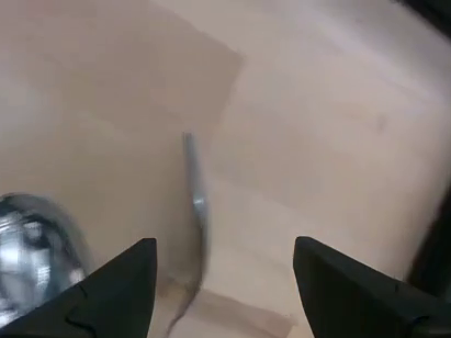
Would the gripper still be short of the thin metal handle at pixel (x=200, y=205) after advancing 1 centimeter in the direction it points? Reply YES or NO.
YES
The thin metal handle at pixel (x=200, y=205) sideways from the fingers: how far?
11 millimeters left
